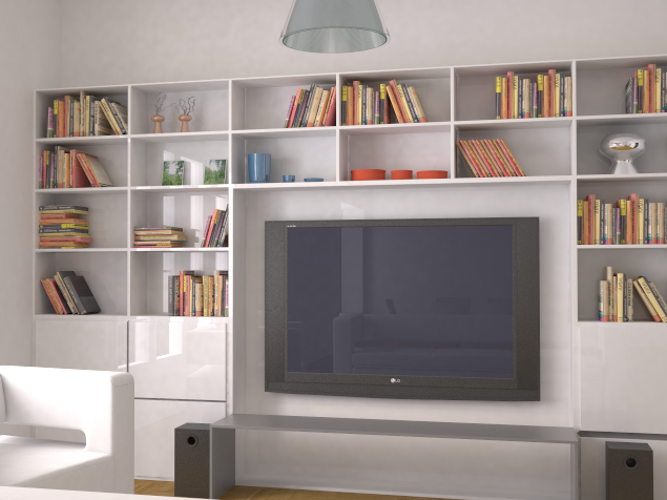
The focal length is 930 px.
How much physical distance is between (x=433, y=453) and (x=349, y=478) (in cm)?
54

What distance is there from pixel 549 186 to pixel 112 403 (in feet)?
9.53

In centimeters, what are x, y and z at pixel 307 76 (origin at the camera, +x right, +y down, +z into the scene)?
(-16, -104, 560)

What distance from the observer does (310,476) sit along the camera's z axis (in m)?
5.81

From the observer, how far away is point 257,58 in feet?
19.8

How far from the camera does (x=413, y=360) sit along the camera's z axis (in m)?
5.63

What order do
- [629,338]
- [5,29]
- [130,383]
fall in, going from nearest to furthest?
[130,383]
[629,338]
[5,29]

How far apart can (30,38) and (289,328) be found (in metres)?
2.50

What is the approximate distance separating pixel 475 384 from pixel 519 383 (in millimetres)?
252

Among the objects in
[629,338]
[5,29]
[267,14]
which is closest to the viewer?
[629,338]

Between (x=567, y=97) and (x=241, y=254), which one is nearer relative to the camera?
(x=567, y=97)

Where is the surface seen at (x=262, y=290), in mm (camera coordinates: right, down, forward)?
(-455, 257, 5907)

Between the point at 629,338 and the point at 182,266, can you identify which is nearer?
the point at 629,338

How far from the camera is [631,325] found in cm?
521

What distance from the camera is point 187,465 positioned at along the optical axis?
5.31 m

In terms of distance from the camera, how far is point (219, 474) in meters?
5.31

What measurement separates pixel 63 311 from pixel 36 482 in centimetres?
250

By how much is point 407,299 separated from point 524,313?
69 cm

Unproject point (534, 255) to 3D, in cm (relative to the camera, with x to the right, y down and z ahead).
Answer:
(116, 3, 551)

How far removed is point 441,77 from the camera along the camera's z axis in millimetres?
5685

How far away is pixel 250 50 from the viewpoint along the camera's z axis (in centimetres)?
605

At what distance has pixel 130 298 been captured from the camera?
228 inches
